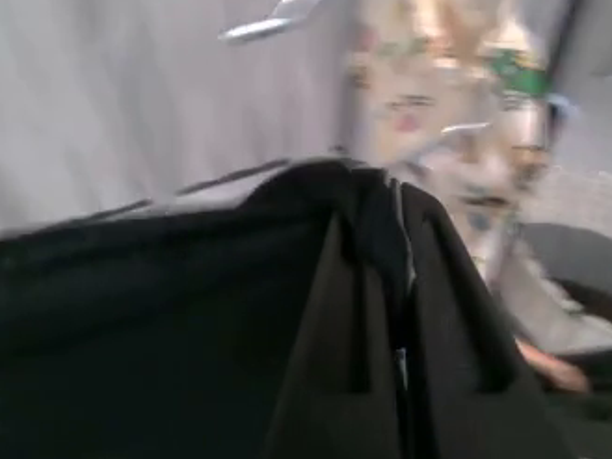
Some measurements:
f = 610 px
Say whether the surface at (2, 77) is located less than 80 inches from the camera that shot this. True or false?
True.
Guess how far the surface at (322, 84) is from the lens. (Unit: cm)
145.7 centimeters.
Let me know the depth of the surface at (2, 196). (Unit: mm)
1384 millimeters.
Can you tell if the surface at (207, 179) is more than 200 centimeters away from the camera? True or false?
False.
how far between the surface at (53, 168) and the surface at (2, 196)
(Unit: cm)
12.4 centimeters.
